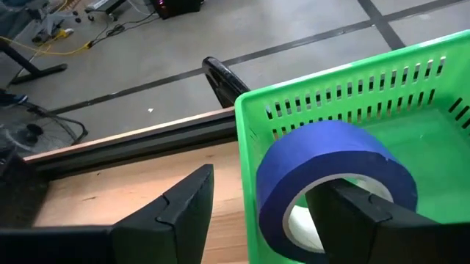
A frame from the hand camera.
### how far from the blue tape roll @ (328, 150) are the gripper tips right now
~0.037 m

